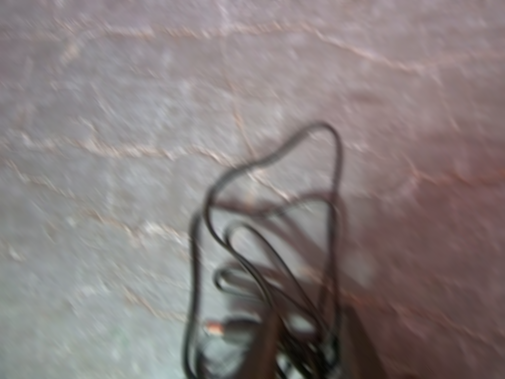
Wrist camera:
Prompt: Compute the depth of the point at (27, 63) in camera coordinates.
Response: 23.1 cm.

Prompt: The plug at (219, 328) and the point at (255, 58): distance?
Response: 12.1 cm.

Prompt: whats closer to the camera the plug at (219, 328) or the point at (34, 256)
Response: The plug at (219, 328).

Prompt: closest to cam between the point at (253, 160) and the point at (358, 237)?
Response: The point at (358, 237).

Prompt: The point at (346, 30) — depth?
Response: 12.4 cm.

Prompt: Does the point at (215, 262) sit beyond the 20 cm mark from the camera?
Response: No.

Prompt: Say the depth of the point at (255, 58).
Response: 14.5 cm.

